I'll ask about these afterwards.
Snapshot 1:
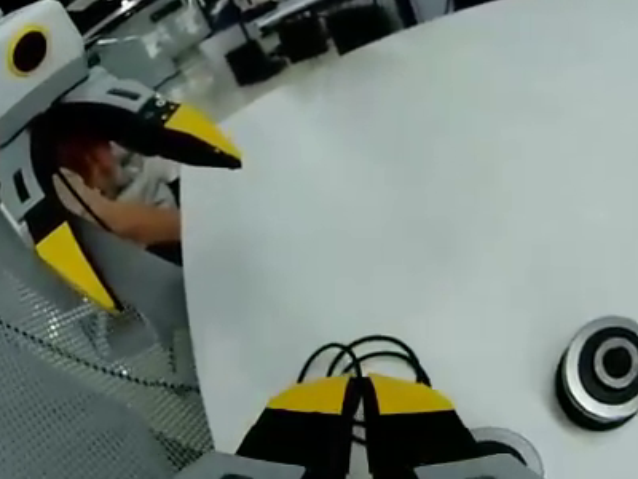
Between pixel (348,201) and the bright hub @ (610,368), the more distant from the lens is pixel (348,201).
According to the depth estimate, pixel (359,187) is 233 millimeters from the camera.
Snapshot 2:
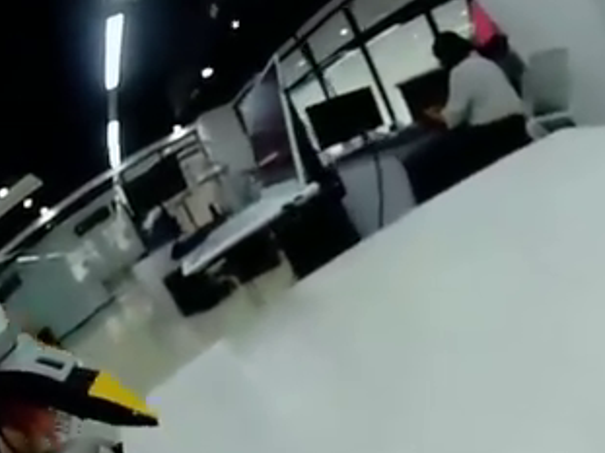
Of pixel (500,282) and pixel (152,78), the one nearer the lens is pixel (500,282).
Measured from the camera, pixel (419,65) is 3350 millimeters away.
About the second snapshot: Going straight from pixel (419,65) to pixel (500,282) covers 3438 millimeters.
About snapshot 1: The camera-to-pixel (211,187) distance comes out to 328 millimeters.
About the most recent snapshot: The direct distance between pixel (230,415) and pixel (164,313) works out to 3448 millimeters.
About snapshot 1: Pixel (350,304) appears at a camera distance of 173 millimeters.
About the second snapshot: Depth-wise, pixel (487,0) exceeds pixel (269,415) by 1686 millimeters.
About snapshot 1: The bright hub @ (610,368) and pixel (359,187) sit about 190 millimeters from each other.
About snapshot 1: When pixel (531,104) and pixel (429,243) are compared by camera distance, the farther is pixel (531,104).
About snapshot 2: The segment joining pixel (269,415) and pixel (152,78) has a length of 4222 millimeters.
